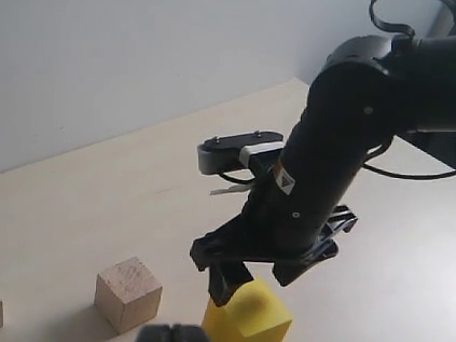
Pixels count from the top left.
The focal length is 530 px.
1. If you flipped this picture across its vertical axis, on which side of the tiny wood cube at [127, 290] would the yellow cube at [245, 330] be: left or right?
(A) left (B) right
(A)
2. As the camera sees it, on which side, right or left, is the yellow cube at [245, 330] free to be touched without a sideways swipe also catching the tiny wood cube at [127, 290]?
(A) right (B) left
(A)
